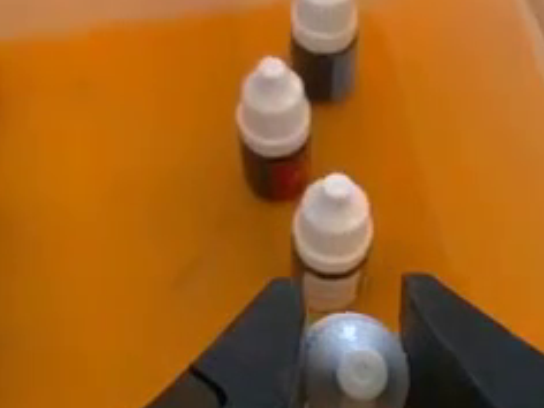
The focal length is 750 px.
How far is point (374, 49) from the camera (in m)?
0.23
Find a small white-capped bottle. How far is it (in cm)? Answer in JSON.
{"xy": [333, 217], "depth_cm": 15.9}
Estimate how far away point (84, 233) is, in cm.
20.6
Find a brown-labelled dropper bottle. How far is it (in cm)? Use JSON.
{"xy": [270, 116], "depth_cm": 17.9}
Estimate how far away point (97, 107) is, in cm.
22.7
